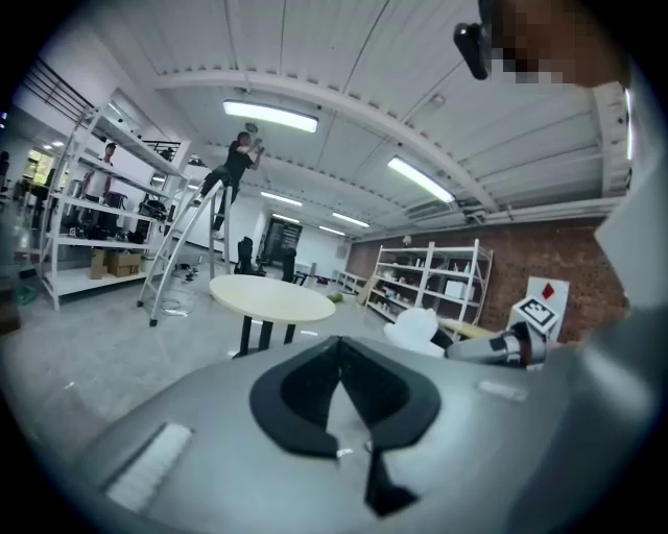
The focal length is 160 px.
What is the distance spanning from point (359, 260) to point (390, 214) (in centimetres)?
243.2

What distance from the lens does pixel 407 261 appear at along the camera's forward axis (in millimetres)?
3975

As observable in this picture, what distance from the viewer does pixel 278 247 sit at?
550.2 cm

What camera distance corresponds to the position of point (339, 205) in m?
4.377

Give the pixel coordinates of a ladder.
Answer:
[183, 235]

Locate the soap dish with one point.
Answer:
[414, 330]

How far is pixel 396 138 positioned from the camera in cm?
137.3

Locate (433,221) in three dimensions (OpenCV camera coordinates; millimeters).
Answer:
(2088, -846, 2976)

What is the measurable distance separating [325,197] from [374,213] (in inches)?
56.32

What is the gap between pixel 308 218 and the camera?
534.0cm

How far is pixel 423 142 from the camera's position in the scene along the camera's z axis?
4.520 feet

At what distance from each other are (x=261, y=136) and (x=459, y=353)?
10.168ft

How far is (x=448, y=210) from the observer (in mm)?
2332

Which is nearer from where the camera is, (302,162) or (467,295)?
(467,295)

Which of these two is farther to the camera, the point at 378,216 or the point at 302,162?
the point at 378,216

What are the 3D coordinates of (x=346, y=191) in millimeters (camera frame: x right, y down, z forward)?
(228, -1466, 3125)

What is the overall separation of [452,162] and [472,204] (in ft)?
3.702

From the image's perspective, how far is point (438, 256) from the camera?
2.834 m

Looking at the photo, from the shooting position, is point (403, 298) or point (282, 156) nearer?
point (282, 156)
